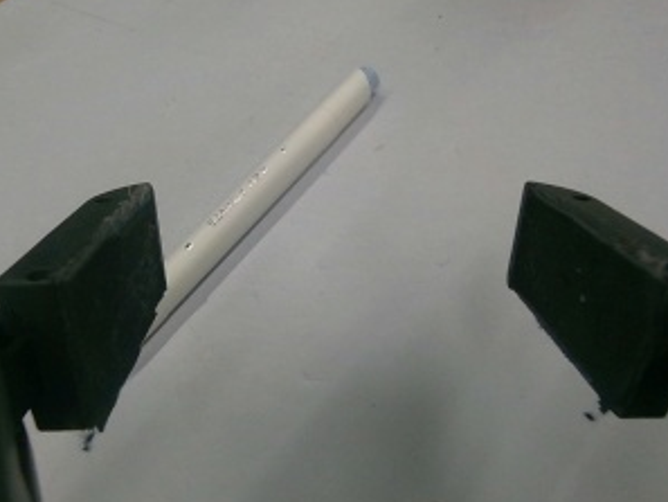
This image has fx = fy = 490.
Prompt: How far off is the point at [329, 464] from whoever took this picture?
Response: about 0.122 metres

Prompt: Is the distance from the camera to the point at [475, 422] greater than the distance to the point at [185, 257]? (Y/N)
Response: N

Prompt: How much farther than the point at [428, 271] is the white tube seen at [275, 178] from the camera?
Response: about 0.023 metres

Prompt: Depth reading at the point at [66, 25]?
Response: about 0.296 metres

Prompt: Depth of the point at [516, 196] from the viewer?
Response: about 0.157 metres

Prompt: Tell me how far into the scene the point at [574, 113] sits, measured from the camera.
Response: about 0.173 metres

